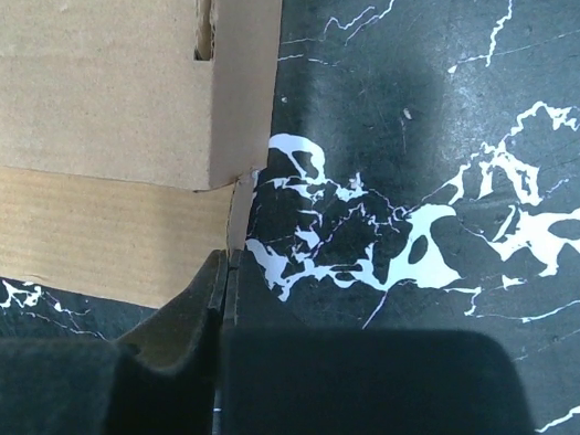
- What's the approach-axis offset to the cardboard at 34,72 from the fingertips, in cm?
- Close to 2 cm.
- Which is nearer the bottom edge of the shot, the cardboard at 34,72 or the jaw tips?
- The jaw tips are closer to the bottom edge than the cardboard at 34,72.
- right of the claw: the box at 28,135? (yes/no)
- no
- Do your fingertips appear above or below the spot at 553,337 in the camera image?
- The fingertips appear above the spot at 553,337 in the camera image.
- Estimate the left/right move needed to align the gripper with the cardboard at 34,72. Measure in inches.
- That's 2 in left.
